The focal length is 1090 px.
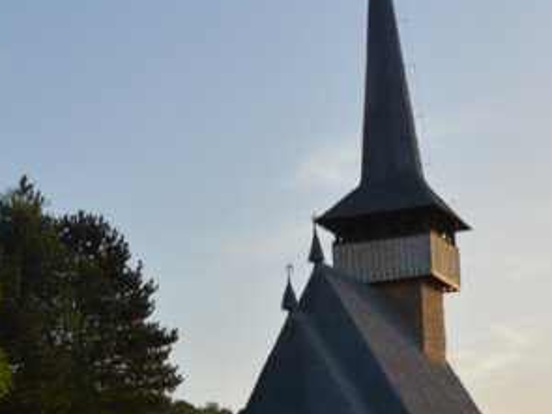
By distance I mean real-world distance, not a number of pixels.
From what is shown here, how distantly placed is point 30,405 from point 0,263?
16.0 feet

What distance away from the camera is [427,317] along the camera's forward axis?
4167 centimetres

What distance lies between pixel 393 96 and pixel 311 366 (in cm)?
1851

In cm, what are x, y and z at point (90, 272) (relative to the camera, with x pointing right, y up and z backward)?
(-735, -267, -4448)

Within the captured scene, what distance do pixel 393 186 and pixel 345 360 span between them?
11964 mm

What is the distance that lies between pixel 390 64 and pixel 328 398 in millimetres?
21089

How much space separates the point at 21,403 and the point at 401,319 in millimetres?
14195

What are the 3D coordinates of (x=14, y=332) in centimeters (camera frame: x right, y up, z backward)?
(-883, -430, -3781)

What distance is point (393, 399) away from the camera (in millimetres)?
31679

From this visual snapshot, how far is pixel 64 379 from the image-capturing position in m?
39.6

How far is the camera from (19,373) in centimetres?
3753

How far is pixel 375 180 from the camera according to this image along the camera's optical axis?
145 ft

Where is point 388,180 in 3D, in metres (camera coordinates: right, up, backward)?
(4.57, 1.05, -43.85)

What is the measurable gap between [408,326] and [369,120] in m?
9.61

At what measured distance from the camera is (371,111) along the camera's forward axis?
4637 cm

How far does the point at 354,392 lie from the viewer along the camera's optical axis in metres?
31.4

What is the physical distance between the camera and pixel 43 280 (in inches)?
1629

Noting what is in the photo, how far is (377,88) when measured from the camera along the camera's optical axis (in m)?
46.9
